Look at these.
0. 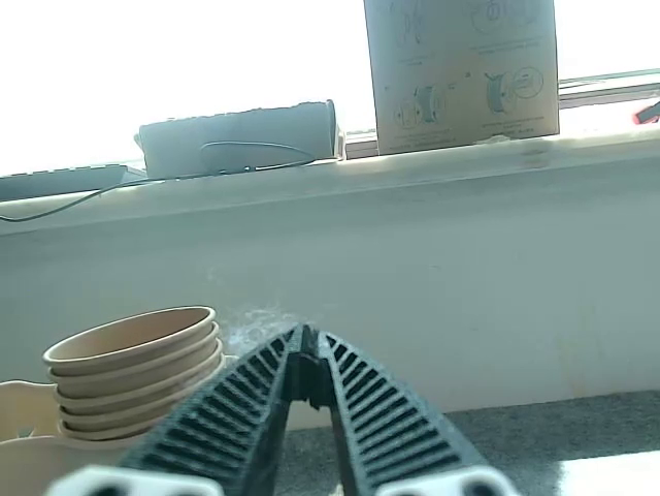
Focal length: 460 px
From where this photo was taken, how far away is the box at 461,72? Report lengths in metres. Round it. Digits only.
0.47
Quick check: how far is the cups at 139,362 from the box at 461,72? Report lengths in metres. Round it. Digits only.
0.41
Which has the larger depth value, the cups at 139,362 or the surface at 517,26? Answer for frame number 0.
surface at 517,26
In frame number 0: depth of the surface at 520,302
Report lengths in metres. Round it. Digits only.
0.47
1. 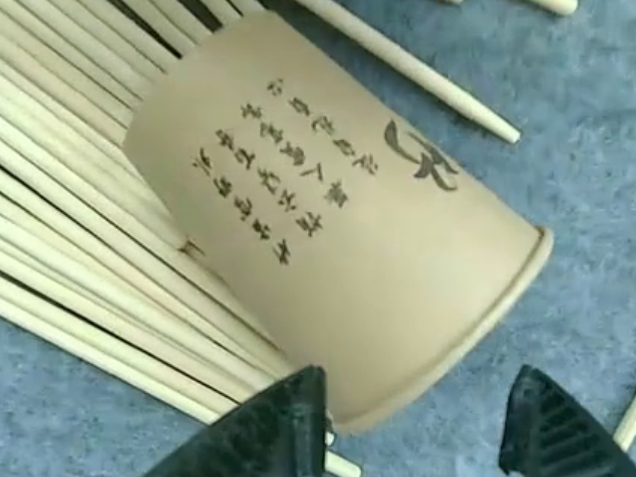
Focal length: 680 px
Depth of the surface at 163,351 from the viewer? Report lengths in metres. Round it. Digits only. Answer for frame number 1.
0.22
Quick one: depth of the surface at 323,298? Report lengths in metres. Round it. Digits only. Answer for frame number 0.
0.48
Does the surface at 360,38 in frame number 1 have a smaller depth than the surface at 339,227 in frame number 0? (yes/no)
yes
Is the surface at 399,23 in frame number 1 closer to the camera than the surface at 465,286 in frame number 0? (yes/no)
yes
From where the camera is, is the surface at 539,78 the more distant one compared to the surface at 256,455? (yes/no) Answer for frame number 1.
yes
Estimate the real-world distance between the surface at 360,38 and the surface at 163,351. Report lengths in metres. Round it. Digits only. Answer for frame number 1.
0.11
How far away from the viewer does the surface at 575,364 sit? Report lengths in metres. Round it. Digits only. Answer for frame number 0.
0.48
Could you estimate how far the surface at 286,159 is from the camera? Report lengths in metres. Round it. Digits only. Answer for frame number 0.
0.45
